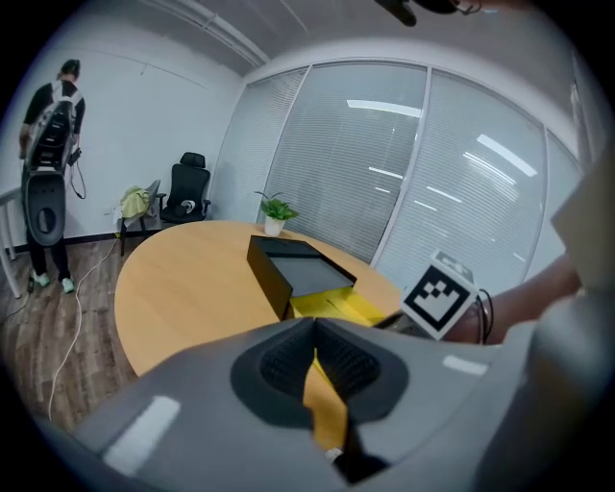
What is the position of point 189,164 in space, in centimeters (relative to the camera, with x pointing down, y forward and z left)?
(-102.4, 141.9, 156.1)

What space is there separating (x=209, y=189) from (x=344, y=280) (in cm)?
220.8

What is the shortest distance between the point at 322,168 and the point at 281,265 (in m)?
0.91

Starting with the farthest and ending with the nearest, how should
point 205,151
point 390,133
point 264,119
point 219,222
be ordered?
point 205,151
point 264,119
point 390,133
point 219,222

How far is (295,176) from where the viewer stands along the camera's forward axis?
3.588ft

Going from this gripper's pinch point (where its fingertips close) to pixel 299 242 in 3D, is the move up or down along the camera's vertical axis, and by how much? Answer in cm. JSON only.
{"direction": "up", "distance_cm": 5.7}

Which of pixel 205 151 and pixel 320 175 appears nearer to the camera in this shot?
pixel 320 175

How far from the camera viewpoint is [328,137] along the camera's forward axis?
938 millimetres

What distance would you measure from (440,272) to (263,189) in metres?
1.36

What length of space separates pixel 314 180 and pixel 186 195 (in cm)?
169.9

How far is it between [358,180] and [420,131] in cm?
52.7

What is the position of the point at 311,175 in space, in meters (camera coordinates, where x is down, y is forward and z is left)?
(-0.514, 1.031, -0.011)

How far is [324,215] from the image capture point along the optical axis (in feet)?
3.35

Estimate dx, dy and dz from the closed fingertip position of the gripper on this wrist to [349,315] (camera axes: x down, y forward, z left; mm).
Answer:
(115, 203, -83)

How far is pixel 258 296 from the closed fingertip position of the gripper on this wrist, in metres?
0.23

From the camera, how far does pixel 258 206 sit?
130.6 centimetres

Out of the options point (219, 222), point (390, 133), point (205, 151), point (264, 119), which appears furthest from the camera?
point (205, 151)

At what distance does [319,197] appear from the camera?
1022mm

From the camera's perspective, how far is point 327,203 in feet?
3.29

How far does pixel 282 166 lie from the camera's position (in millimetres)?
1142

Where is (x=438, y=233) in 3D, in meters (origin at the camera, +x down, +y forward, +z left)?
(-0.064, 0.708, -0.774)

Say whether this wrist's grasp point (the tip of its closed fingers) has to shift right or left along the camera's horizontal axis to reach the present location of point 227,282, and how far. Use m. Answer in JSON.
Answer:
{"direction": "left", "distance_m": 0.195}

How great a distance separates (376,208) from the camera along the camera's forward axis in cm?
85.8

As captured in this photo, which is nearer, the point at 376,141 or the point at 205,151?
the point at 376,141

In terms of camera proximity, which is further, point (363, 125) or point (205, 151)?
point (205, 151)

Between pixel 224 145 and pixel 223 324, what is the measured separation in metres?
2.19

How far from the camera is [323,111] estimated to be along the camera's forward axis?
3.028ft
